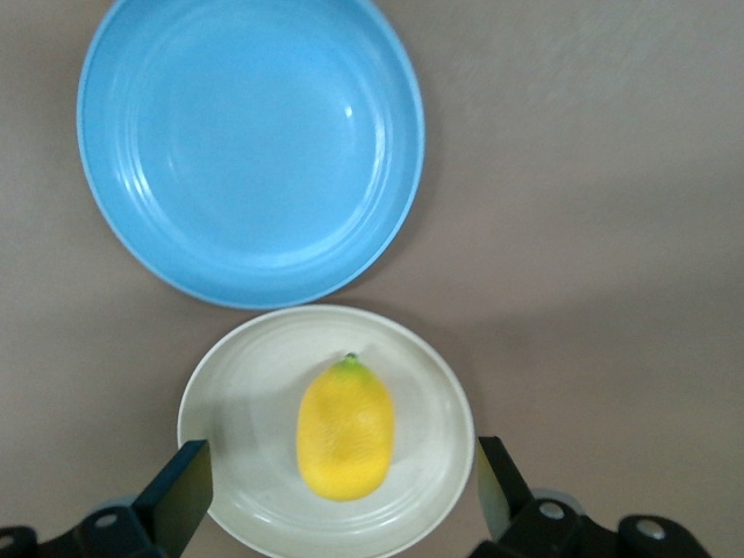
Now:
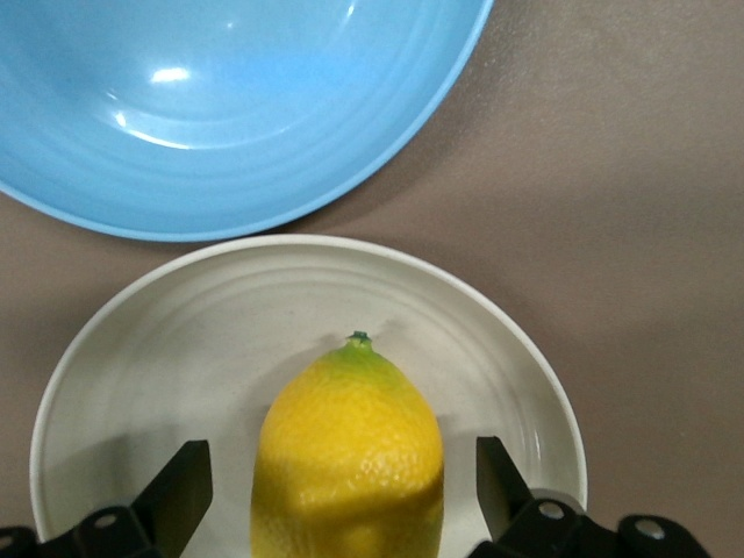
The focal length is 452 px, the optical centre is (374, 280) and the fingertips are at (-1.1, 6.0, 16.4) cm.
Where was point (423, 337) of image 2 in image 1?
[386, 353]
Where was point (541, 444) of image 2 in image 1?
[448, 407]
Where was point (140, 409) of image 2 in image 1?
[230, 392]
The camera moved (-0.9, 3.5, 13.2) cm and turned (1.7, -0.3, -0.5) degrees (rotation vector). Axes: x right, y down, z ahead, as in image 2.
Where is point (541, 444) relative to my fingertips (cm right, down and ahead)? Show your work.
Match in image 1: (448, 407)
Lens distortion: small
With the camera's turn undone = (448, 407) rotated by (-1.7, 0.3, 0.5) degrees = (450, 422)
Shift in x = 450 - 541 = -91 px
Pixels from centre = 450 - 374 = 76 px
Depth = (focal length × move right - pixels from centre × move ahead) / shift = (452 × (-0.9) - 76 × 13.2) / (-91) = (-406.8 - 1003.2) / (-91) = -1410 / (-91) = 15.5 cm
Right of the camera = (x - centre x) × depth / focal length = (541 - 374) × 15.5 / 452 = 5.7 cm
Down from the camera = (y - centre y) × depth / focal length = (444 - 280) × 15.5 / 452 = 5.6 cm
From the fingertips = (right, down, depth) - fingertips = (5.7, 5.6, 15.5) - (-1.1, 6.0, 16.4) = (6.8, -0.4, -0.9) cm
Between the fingers? no
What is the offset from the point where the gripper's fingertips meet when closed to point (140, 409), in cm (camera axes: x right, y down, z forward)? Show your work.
Match in image 1: (230, 392)
Lens distortion: small
With the camera's turn undone = (230, 392) rotated by (-1.7, 0.3, 0.5) degrees = (230, 405)
Shift in x = 230 - 140 = 90 px
Pixels from centre = 230 - 374 = -144 px
Depth = (focal length × move right - pixels from centre × move ahead) / shift = (452 × (-0.9) - (-144) × 13.2) / 90 = (-406.8 - (-1900.8)) / 90 = 1494 / 90 = 16.6 cm
Right of the camera = (x - centre x) × depth / focal length = (140 - 374) × 16.6 / 452 = -8.6 cm
Down from the camera = (y - centre y) × depth / focal length = (409 - 280) × 16.6 / 452 = 4.7 cm
From the fingertips = (right, down, depth) - fingertips = (-8.6, 4.7, 16.6) - (-1.1, 6.0, 16.4) = (-7.5, -1.3, 0.2) cm
Between the fingers? no
